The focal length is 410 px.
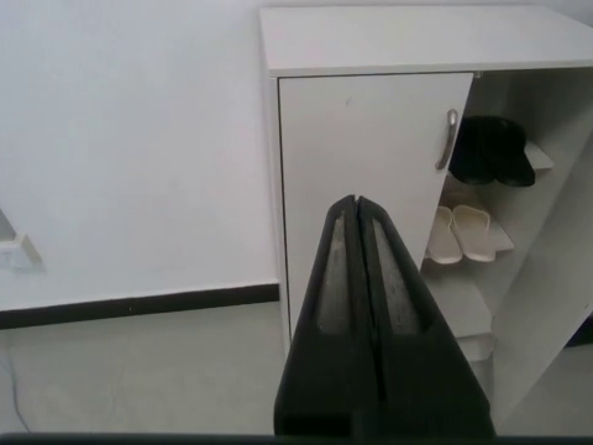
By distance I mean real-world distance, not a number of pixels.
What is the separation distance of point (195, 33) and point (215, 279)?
0.702 m

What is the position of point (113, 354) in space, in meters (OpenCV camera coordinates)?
(-0.529, 0.381, 1.199)

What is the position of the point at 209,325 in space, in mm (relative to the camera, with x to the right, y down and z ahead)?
(-264, 316, 1253)

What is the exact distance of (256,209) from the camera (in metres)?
1.078

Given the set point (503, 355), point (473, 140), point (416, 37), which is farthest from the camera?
point (503, 355)

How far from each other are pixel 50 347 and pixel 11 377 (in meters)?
0.109

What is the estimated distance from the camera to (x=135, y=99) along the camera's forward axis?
0.855m

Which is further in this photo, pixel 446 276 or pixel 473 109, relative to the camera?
pixel 446 276

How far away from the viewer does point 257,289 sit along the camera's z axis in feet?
4.172

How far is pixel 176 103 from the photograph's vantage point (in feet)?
2.846

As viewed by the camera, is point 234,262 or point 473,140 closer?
point 473,140

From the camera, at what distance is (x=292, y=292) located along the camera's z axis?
0.802m

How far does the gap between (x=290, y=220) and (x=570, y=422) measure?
1004mm

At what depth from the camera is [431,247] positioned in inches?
35.93

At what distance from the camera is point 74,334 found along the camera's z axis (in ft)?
4.068

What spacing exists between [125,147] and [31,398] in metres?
0.744

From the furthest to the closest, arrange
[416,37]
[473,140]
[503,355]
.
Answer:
[503,355] → [473,140] → [416,37]

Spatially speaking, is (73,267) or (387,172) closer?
(387,172)

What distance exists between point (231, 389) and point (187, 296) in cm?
31.0

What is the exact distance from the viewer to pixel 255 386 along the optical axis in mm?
1126

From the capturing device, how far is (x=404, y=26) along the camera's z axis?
2.173ft

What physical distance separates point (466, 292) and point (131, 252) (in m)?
0.945

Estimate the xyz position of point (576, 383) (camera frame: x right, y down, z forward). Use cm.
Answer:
(81.7, 47.1, 111.4)
